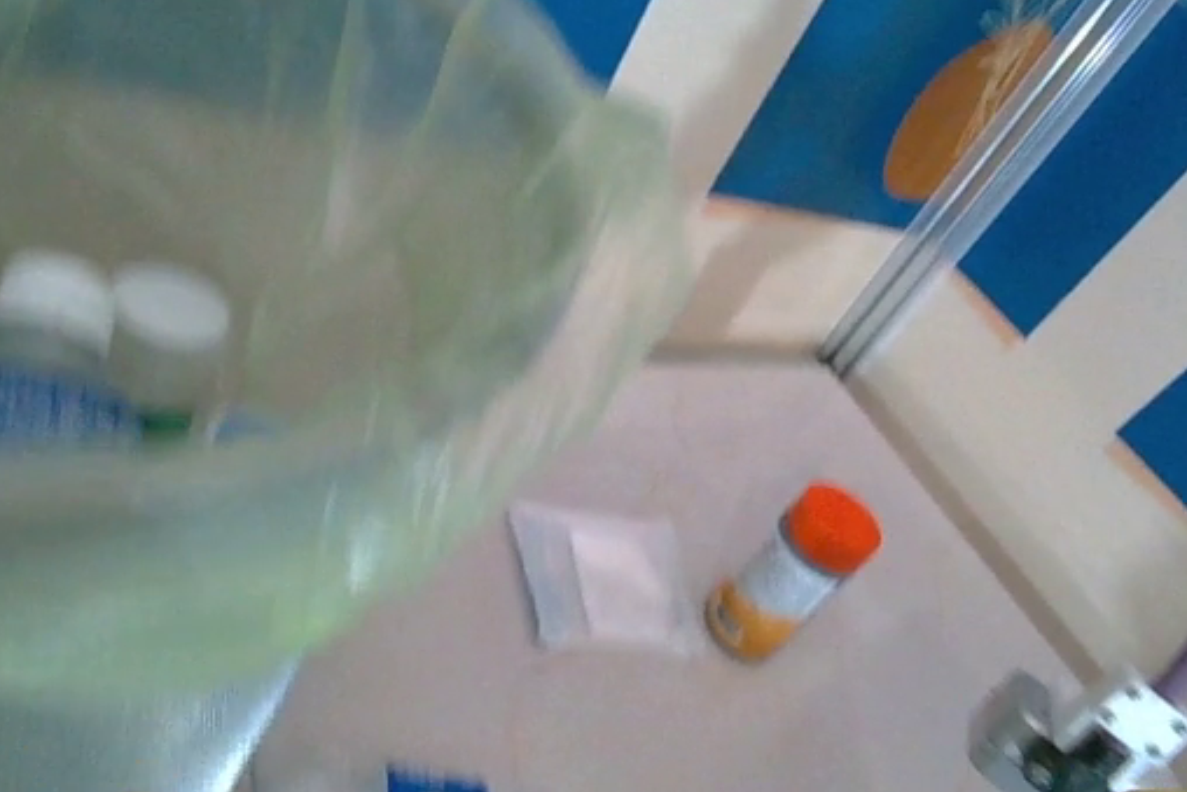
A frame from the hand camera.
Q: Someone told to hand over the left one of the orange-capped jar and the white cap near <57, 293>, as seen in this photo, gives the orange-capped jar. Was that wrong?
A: yes
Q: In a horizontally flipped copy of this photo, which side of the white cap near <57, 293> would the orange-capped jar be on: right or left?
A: left
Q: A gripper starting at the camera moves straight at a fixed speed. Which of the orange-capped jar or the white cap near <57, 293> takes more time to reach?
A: the orange-capped jar
